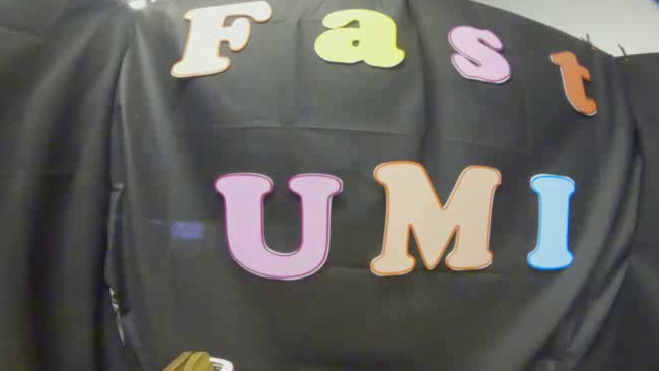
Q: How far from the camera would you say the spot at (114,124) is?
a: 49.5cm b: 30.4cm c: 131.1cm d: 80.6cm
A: d
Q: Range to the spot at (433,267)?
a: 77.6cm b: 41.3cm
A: a
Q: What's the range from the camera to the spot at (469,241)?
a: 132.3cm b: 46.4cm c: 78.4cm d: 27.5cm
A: c
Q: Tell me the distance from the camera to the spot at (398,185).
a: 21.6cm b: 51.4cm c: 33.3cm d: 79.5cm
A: d
